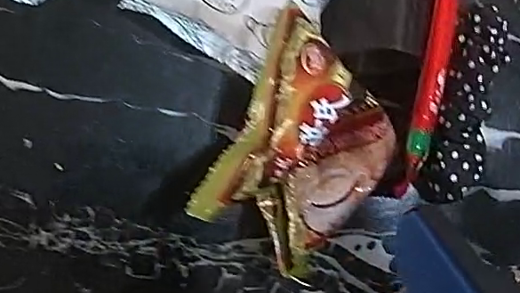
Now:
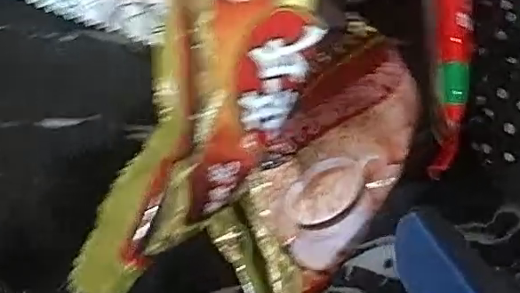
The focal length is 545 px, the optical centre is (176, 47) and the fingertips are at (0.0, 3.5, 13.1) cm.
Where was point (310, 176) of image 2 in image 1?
[323, 176]
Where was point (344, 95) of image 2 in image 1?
[352, 134]
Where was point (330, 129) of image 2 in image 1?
[340, 151]
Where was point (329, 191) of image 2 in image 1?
[332, 187]
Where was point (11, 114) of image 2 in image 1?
[138, 101]
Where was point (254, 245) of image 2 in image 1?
[284, 209]
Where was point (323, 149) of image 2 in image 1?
[333, 162]
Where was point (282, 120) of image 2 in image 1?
[318, 142]
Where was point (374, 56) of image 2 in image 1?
[374, 117]
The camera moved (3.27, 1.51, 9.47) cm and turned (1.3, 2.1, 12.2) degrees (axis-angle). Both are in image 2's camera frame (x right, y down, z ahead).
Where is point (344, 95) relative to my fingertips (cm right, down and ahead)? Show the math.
Match in image 1: (352, 134)
Lens distortion: too large to triangulate
Depth by eye: about 13.9 cm
Right of the camera: about 4.5 cm
Down from the camera: about 1.3 cm
Offset = (right, down, depth) - fingertips = (4.5, 1.3, 13.9) - (0.0, 3.5, 13.1) = (4.5, -2.2, 0.8) cm
Between the fingers? no
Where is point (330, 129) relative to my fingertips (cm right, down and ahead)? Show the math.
Match in image 1: (340, 151)
Lens distortion: small
Without the rotation = (340, 151) rotated by (-1.3, -2.1, -12.2) degrees = (339, 128)
Disparity in x = 339 - 330 = 9 px, too small to triangulate
Depth by eye: about 13.9 cm
Right of the camera: about 4.1 cm
Down from the camera: about 2.2 cm
Offset = (right, down, depth) - fingertips = (4.1, 2.2, 13.9) - (0.0, 3.5, 13.1) = (4.1, -1.3, 0.8) cm
Between the fingers? maybe
